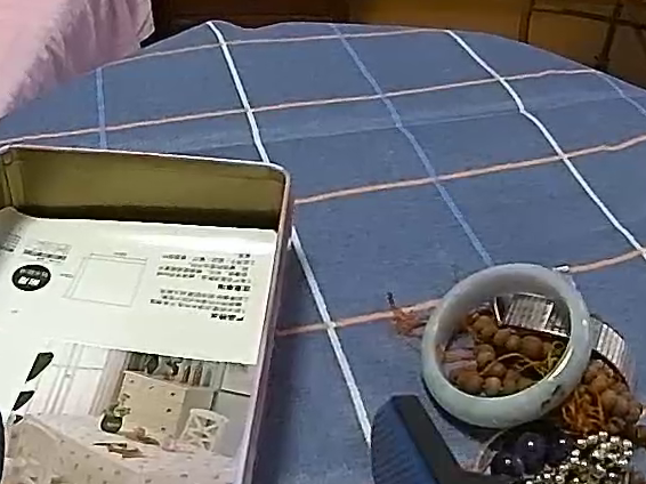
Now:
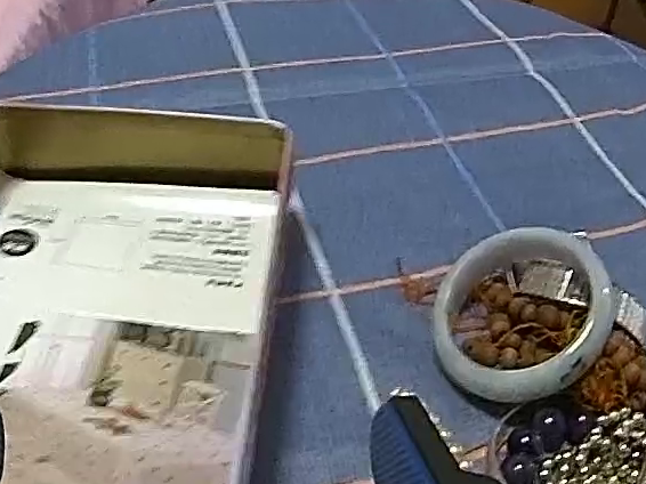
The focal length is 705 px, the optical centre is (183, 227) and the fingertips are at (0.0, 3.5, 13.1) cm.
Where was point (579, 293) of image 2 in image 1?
[560, 324]
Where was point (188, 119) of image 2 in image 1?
[191, 161]
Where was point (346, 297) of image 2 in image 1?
[341, 329]
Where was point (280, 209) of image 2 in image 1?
[279, 247]
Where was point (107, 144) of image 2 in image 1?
[115, 184]
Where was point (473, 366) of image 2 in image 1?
[459, 394]
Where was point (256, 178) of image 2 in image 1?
[256, 217]
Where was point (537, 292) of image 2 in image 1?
[520, 324]
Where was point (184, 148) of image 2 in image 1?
[188, 189]
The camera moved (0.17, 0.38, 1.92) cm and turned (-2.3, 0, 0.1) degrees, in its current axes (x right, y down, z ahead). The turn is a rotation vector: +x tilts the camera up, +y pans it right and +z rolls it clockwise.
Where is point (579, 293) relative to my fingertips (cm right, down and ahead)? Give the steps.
Match in image 1: (560, 324)
Lens distortion: too large to triangulate
Depth ~ 23.5 cm
Right of the camera ~ 14.9 cm
Down from the camera ~ 2.5 cm
Offset = (right, down, depth) - fingertips = (14.9, 2.5, 23.5) - (0.0, 3.5, 13.1) = (14.9, -1.0, 10.4) cm
Between the fingers? no
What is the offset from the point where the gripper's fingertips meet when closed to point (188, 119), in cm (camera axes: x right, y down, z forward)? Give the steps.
Match in image 1: (191, 161)
Lens distortion: too large to triangulate
Depth ~ 31.1 cm
Right of the camera = (x - centre x) * depth / focal length = (188 - 183) * 31.1 / 705 = 0.2 cm
Down from the camera = (y - centre y) * depth / focal length = (119 - 227) * 31.1 / 705 = -4.8 cm
Offset = (right, down, depth) - fingertips = (0.2, -4.8, 31.1) - (0.0, 3.5, 13.1) = (0.2, -8.3, 18.0) cm
Between the fingers? no
